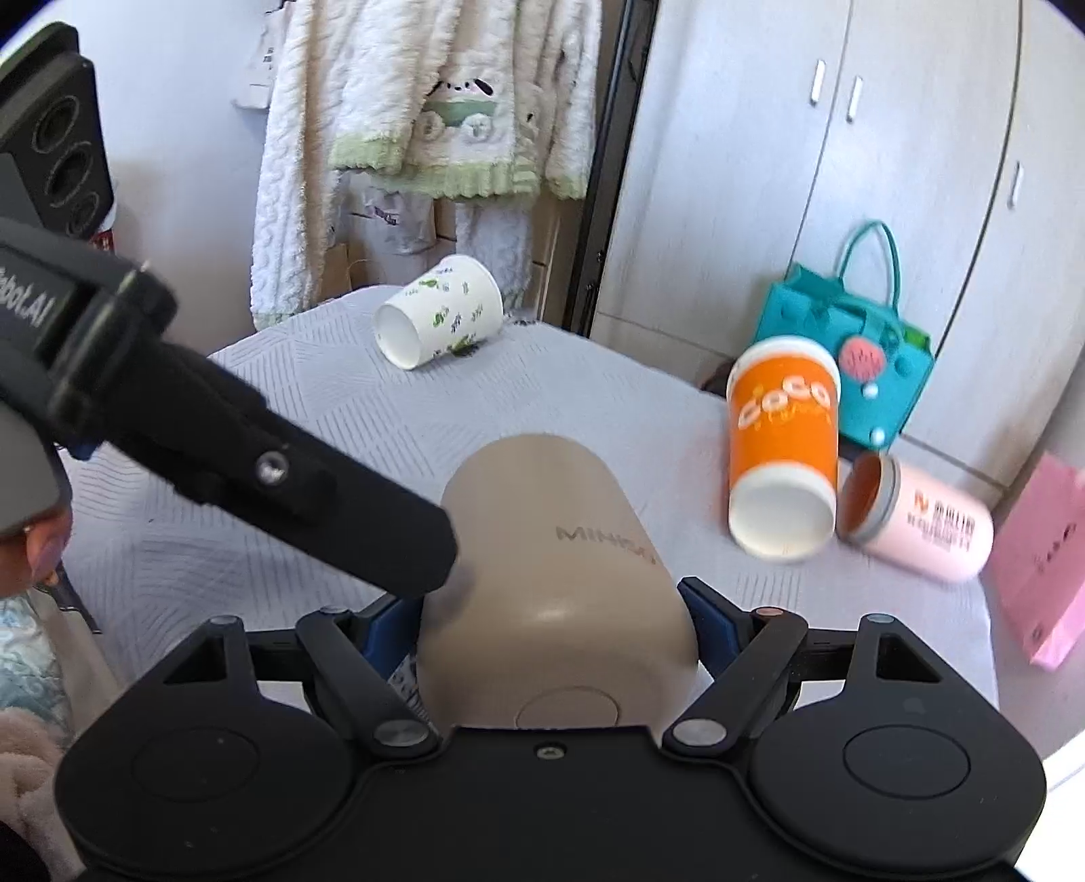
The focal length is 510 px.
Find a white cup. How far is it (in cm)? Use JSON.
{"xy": [449, 307], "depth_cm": 34.2}
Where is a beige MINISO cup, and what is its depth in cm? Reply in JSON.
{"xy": [559, 620], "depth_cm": 9.9}
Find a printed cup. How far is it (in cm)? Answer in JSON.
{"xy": [785, 380], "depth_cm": 28.7}
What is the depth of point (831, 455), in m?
0.253
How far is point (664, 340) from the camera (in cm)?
101.3
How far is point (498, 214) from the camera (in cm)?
97.5
